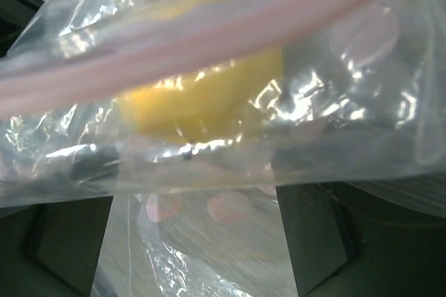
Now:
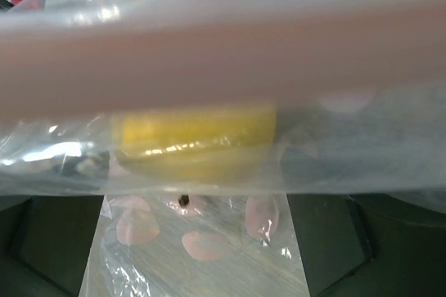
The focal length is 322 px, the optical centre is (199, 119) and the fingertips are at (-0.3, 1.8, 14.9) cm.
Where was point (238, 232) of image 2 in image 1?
[262, 190]
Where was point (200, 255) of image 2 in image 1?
[224, 218]
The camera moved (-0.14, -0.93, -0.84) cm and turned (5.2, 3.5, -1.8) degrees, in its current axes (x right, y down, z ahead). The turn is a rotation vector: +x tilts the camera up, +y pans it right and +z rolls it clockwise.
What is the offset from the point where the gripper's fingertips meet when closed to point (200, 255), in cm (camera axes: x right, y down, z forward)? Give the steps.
In image 1: (224, 218)
Lens distortion: small
Without the rotation = (224, 218) rotated by (-5.2, -3.5, 1.8) degrees = (201, 251)
Parallax in y = 251 - 255 = -4 px, too small to triangulate
Depth ≈ 20.7 cm
Right of the camera ≈ 0.1 cm
Down from the camera ≈ 8.9 cm
Offset = (right, down, depth) - fingertips = (0.1, 8.9, 20.7) - (-0.3, 1.8, 14.9) = (0.4, 7.1, 5.8) cm
Would the fingertips close on that exact spot? no
